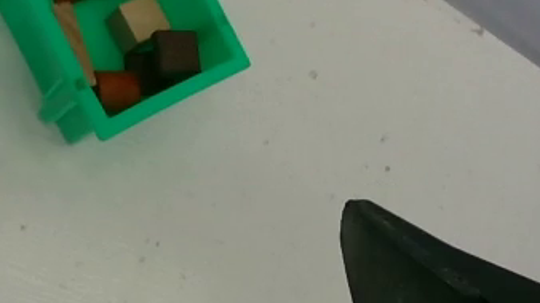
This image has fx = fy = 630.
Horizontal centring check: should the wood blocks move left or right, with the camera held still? right
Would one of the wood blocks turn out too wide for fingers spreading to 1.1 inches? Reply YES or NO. YES
